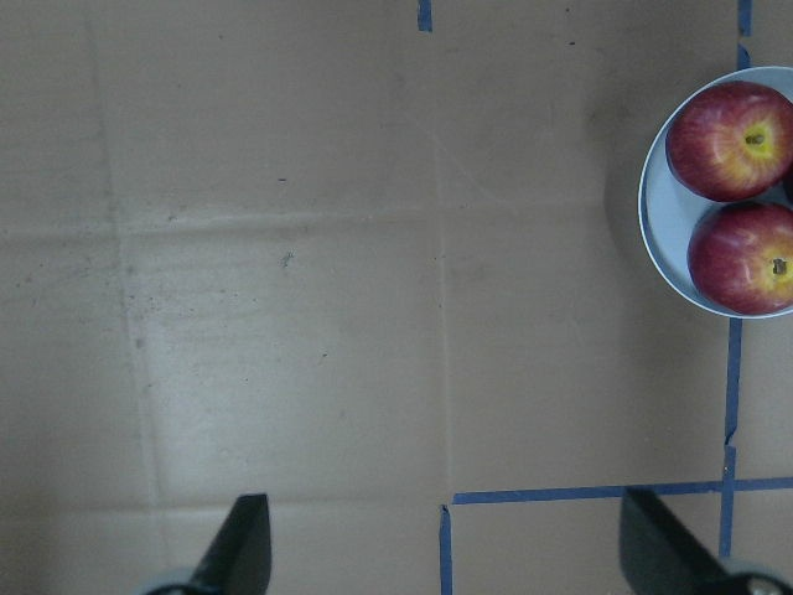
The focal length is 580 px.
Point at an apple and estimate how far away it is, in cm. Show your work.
Location: (731, 136)
Edges: (729, 82), (729, 201)
Size in the image = 201 − 82 = 119 px
Real size ≈ 7.8 cm
Distance = focal length × real size / size in the image = 580 × 7.8 / 119 = 38.0 cm
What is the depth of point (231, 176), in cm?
44.1
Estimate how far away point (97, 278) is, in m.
0.45
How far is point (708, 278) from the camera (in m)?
0.41
